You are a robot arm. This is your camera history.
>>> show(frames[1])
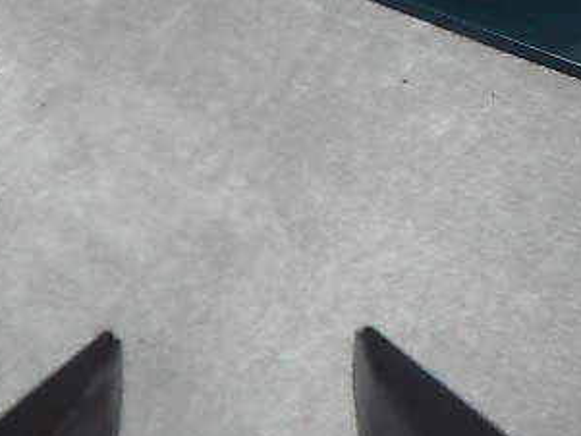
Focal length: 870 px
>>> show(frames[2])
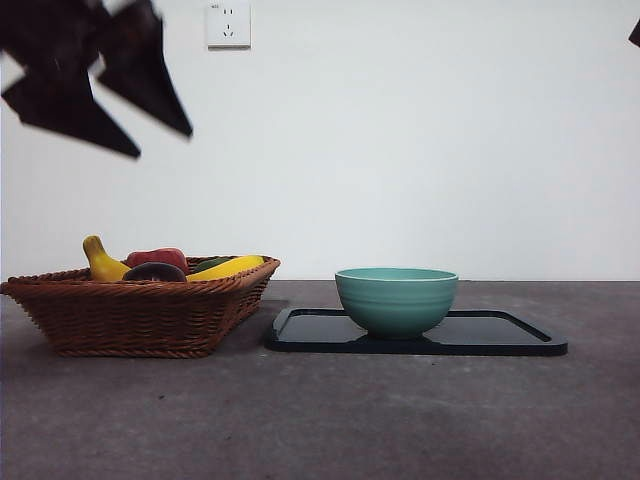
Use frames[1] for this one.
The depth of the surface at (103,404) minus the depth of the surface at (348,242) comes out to -0.218 meters.
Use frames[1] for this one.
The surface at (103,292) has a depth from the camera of 0.342 meters.
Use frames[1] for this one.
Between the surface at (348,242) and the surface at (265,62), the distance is 0.089 meters.
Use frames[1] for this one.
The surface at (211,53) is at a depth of 0.372 meters.
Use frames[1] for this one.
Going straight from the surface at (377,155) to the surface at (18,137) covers 0.161 meters.
